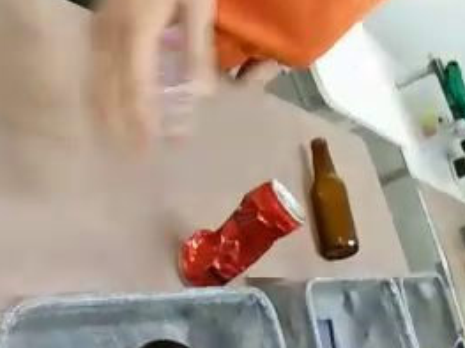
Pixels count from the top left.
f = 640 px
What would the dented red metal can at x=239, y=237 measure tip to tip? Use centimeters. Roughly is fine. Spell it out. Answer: Thirteen centimetres.
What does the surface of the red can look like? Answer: It is crumpled and dented, with shiny creases.
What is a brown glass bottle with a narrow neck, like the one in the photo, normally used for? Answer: holding drinks such as beer
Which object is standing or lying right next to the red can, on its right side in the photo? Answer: a brown bottle
